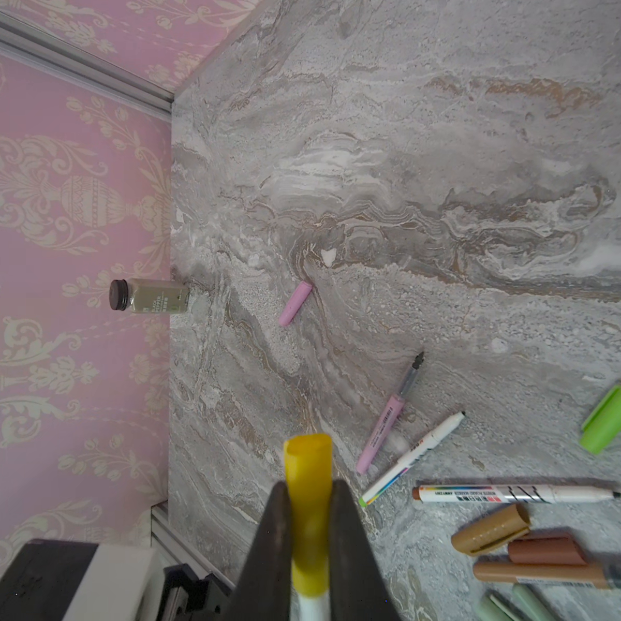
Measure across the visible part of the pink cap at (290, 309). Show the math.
Physical size ≈ 5.6 cm
Edge pixels: (280, 325), (308, 283)
Apparent size = √((308 − 280)² + (325 − 283)²) = 50 px
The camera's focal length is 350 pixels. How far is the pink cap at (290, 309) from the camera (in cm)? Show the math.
Depth = focal length × physical size ÷ apparent size = 350 × 5.6 ÷ 50 = 39.2 cm
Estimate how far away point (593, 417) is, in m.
0.20
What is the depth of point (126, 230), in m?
0.64
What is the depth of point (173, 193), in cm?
62.4
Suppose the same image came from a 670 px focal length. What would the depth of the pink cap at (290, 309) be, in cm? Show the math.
Depth = focal length × physical size ÷ apparent size = 670 × 5.6 ÷ 50 = 75.0 cm
